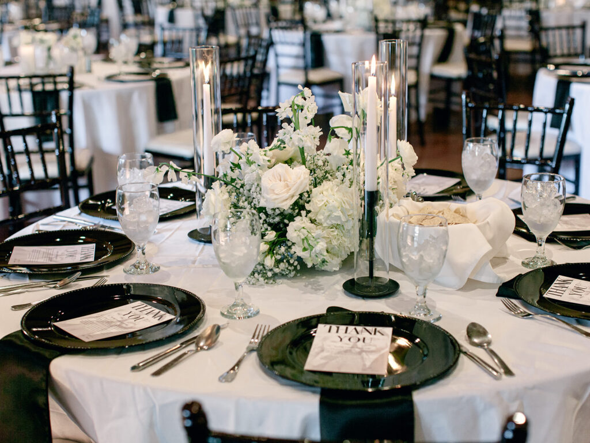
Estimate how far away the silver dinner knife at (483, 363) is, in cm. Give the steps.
Edges: (459, 347), (501, 378)
Real size across the line of sight ~ 7.8 cm
Apparent size = sqrt((501 - 459)**2 + (378 - 347)**2) = 52 px
Focal length ~ 640 px
Depth = focal length * real size / apparent size = 640 * 7.8 / 52 = 96.0 cm
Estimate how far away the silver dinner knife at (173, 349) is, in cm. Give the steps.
Edges: (130, 367), (228, 325)
Real size across the line of sight ~ 16.8 cm
Apparent size = sqrt((228 - 130)**2 + (367 - 325)**2) = 107 px
Depth = focal length * real size / apparent size = 640 * 16.8 / 107 = 100.5 cm
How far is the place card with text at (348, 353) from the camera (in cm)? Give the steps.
Edges: (310, 347), (389, 351)
Real size across the line of sight ~ 12.3 cm
Apparent size = sqrt((389 - 310)**2 + (351 - 347)**2) = 79 px
Depth = focal length * real size / apparent size = 640 * 12.3 / 79 = 99.6 cm
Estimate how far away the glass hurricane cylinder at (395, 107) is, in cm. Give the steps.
Edges: (392, 39), (392, 158)
Real size across the line of sight ~ 27.4 cm
Apparent size = 158 - 39 = 119 px
Depth = focal length * real size / apparent size = 640 * 27.4 / 119 = 147.4 cm
